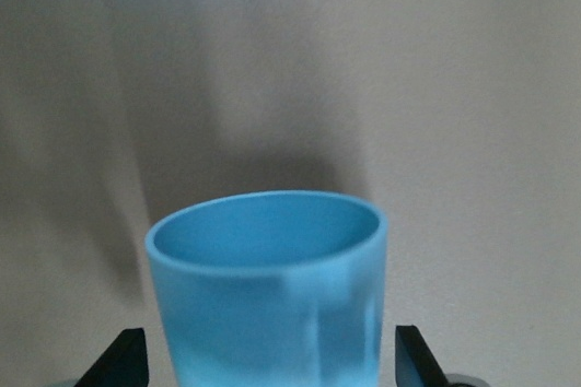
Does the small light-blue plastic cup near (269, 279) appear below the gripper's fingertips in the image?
no
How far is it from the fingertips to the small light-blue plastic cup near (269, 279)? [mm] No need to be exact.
roughly 58 millimeters
